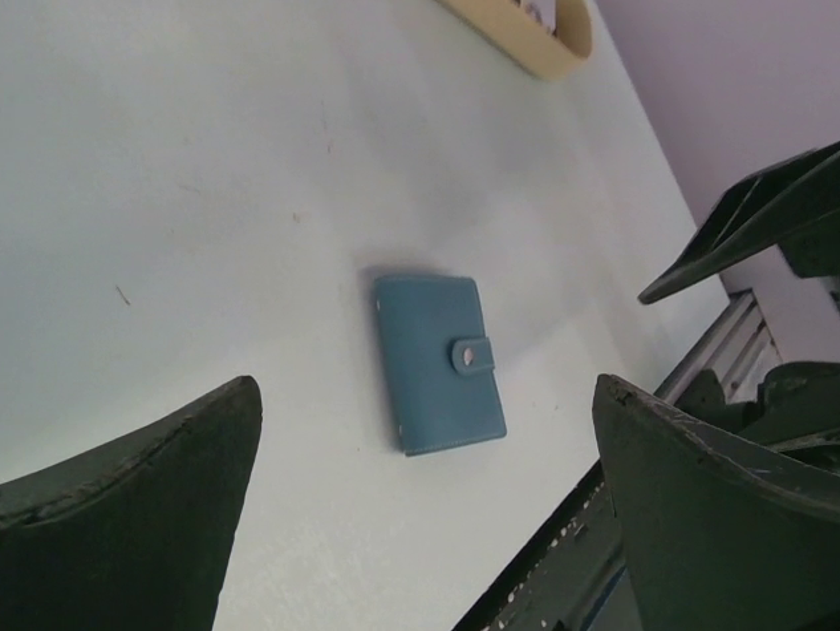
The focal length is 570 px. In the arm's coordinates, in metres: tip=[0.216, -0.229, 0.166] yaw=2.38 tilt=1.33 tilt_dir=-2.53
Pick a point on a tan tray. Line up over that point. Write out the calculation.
Tan tray: pixel (547, 53)
Going straight down, the gripper lands at: (214, 457)
Offset right in the image ~ 0.226 m
Offset up in the image ~ 0.362 m
Image right, in the arm's axes = (cos(yaw), sin(yaw)) = (cos(2.38), sin(2.38)) = (-0.724, 0.690)
Image up, in the arm's axes = (-sin(yaw), cos(yaw)) = (-0.690, -0.724)
Move = offset right * image right + offset up * image up = 0.226 * (-0.724, 0.690) + 0.362 * (-0.690, -0.724) = (-0.413, -0.106) m
New position = tip + move = (0.216, -0.229) + (-0.413, -0.106) = (-0.197, -0.335) m
Distance to move = sqrt((-0.413)**2 + (-0.106)**2) = 0.426 m
Lined up to begin with (within 0.02 m)? 0.426 >= 0.02, so no
